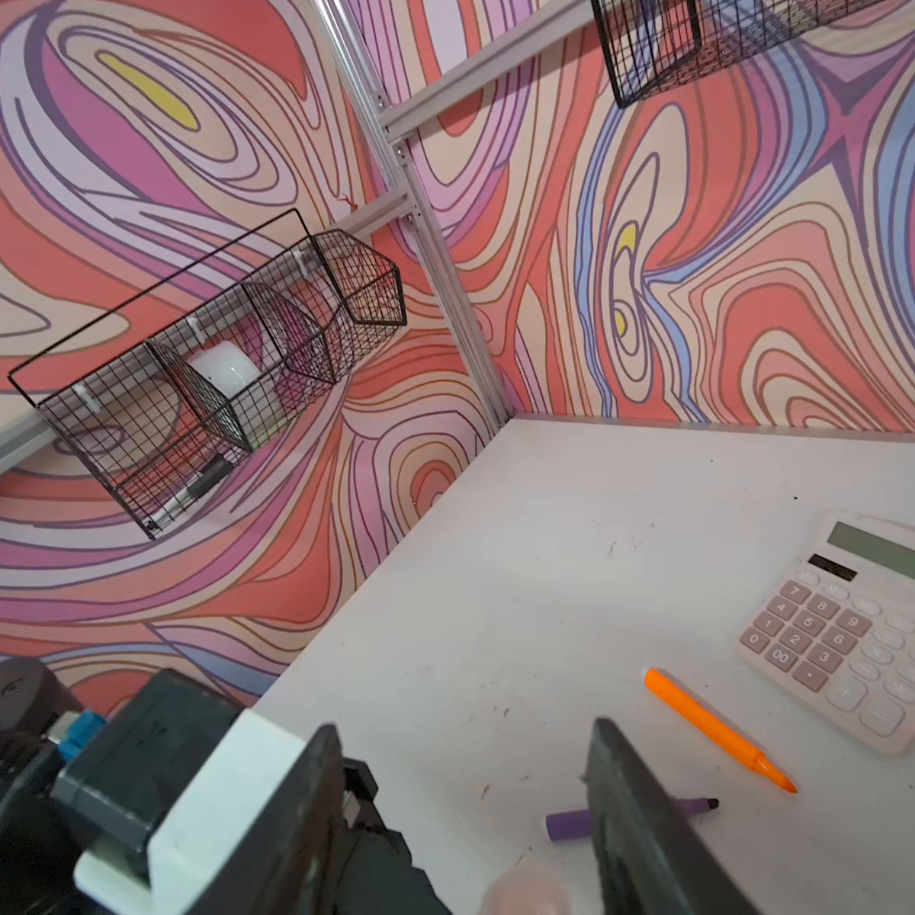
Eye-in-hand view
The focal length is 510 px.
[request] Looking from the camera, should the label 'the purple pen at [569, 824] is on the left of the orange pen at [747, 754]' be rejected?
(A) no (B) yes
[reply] (A)
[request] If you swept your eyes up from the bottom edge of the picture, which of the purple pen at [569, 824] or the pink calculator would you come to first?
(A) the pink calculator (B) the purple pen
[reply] (B)
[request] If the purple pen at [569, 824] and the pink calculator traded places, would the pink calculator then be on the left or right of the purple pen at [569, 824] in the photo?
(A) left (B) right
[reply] (A)
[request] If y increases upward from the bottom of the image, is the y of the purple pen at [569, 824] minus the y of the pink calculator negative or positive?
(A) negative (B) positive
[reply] (A)
